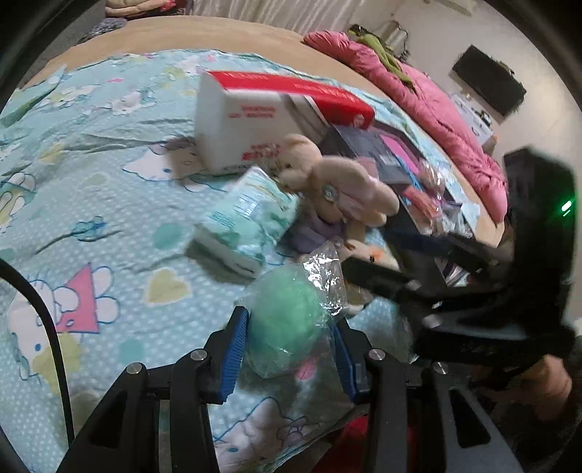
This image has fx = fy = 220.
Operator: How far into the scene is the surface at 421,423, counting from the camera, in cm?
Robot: 5.2 centimeters, roughly.
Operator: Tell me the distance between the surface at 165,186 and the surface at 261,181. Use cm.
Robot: I'd say 8.1 centimeters.
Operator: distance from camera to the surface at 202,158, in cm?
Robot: Depth: 19.0 centimeters.
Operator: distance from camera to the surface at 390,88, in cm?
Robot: 69.5 centimeters from the camera.
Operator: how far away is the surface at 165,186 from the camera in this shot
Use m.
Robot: 0.158 meters, roughly.
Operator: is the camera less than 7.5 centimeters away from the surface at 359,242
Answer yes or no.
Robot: No
